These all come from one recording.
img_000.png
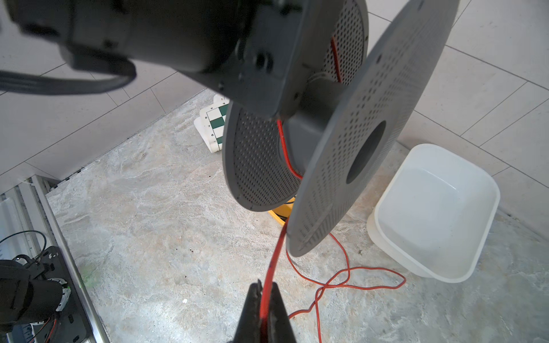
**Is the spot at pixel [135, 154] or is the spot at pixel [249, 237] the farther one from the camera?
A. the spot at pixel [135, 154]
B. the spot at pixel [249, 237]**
A. the spot at pixel [135, 154]

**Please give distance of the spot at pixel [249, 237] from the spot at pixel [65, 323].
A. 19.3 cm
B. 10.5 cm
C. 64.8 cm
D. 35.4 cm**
D. 35.4 cm

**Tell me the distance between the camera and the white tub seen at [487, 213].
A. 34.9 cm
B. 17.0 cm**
A. 34.9 cm

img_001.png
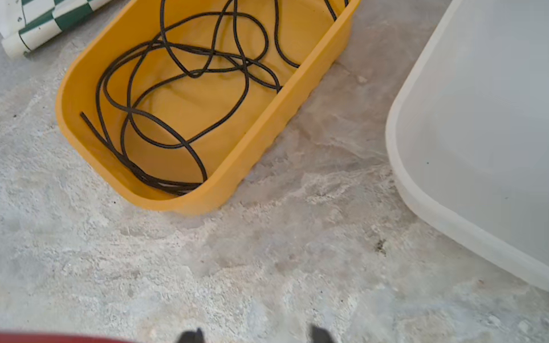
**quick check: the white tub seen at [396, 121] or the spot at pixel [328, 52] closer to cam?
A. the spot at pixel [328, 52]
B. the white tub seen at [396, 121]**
B. the white tub seen at [396, 121]

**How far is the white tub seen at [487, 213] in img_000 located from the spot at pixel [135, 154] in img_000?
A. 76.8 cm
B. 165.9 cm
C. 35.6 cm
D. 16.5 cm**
A. 76.8 cm

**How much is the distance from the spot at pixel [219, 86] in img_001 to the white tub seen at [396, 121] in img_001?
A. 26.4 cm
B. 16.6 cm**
B. 16.6 cm

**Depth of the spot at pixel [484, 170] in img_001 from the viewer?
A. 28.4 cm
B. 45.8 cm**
A. 28.4 cm

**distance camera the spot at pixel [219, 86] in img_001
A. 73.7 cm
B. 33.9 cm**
B. 33.9 cm

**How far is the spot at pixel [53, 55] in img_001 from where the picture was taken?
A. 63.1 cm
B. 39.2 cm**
B. 39.2 cm

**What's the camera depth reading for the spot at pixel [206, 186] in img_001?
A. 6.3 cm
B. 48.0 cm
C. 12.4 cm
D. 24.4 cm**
D. 24.4 cm

